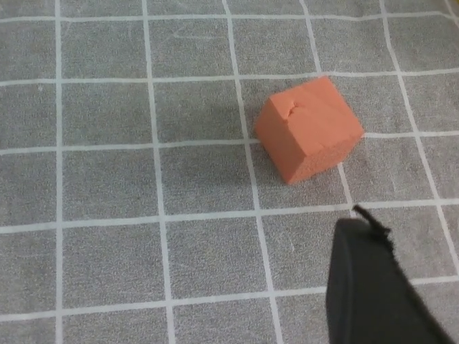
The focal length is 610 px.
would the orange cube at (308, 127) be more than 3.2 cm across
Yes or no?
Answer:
Yes
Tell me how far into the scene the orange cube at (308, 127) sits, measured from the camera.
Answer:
It's about 29.1 cm away.
